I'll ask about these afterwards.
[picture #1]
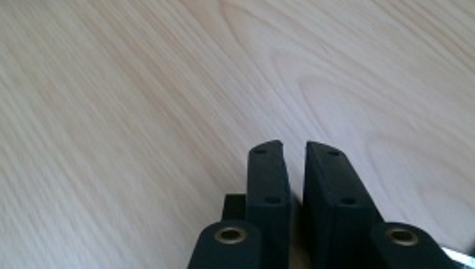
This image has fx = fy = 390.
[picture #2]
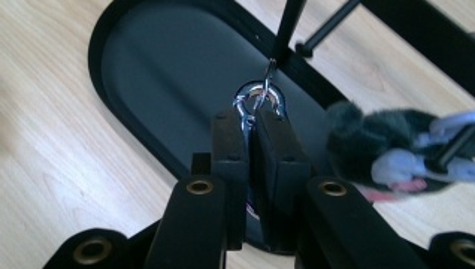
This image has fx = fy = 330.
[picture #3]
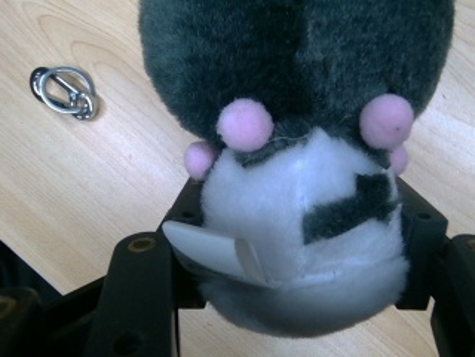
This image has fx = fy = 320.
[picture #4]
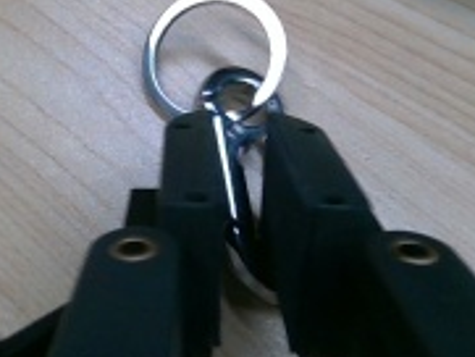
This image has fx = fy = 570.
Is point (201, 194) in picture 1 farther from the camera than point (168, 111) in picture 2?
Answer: no
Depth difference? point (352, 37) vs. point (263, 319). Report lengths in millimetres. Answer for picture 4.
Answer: 34 millimetres
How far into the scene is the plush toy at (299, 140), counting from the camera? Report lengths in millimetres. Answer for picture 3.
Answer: 67 millimetres
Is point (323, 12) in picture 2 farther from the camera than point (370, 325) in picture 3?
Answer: yes
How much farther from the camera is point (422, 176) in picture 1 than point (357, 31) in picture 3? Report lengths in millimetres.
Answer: 51 millimetres
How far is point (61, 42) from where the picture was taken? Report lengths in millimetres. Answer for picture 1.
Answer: 146 millimetres
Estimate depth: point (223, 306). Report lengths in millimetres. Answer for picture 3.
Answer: 78 millimetres
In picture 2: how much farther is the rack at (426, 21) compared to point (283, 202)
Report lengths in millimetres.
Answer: 52 millimetres
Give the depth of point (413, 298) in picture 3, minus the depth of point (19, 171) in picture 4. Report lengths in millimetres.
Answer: -28 millimetres
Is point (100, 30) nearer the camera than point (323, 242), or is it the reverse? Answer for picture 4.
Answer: point (323, 242)
